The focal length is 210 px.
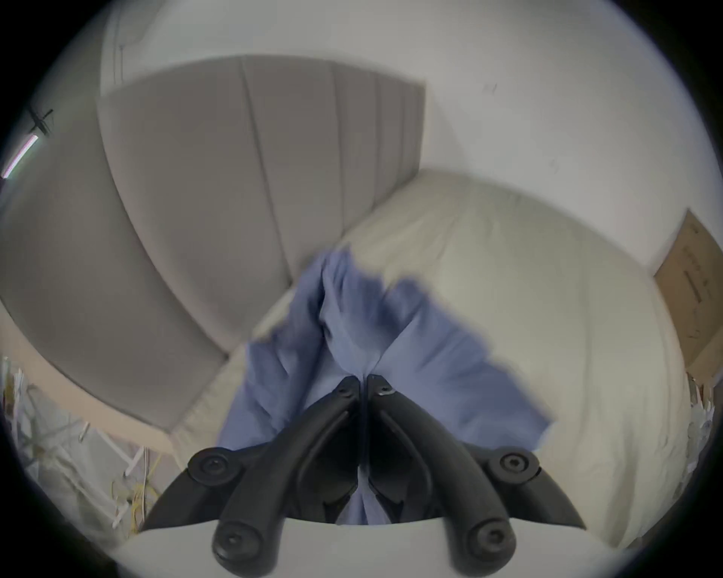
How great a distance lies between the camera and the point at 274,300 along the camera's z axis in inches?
13.75

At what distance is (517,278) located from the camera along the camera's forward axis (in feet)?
1.154

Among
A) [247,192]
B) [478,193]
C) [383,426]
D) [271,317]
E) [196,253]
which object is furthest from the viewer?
[478,193]

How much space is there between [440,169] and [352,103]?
67.9 centimetres

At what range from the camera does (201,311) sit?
0.223 m

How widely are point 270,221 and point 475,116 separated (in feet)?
2.899

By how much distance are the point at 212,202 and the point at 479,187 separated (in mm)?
840

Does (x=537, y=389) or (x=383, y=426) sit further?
(x=537, y=389)

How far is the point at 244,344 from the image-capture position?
30.5 centimetres

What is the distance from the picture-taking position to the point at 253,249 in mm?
270

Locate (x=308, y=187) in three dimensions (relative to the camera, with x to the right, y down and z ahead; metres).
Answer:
(-0.086, -0.167, 0.315)

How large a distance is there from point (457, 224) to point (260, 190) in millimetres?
443

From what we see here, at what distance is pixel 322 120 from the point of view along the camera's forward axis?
26.6cm

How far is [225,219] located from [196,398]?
10.51 inches

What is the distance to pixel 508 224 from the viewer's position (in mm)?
490

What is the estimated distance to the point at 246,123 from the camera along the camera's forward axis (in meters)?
0.174

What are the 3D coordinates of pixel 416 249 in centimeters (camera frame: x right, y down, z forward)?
(10.9, -8.1, 41.4)

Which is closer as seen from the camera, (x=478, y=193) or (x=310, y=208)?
(x=310, y=208)

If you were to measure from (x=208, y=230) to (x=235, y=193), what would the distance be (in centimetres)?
5.5

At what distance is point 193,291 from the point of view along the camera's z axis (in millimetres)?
205

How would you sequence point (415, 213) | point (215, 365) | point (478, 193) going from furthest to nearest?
point (478, 193) → point (415, 213) → point (215, 365)

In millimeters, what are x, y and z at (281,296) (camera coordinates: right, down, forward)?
(-142, 11, 363)

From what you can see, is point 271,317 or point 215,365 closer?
point 215,365
